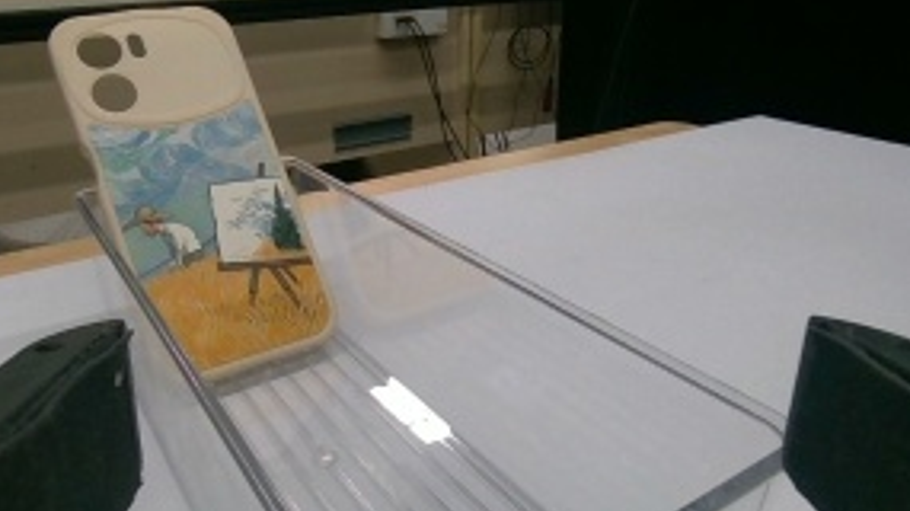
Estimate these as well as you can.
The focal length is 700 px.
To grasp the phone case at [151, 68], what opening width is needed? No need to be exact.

Around 3 in

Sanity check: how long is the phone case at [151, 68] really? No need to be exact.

Around 7 in

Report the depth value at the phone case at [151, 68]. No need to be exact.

Around 12 in

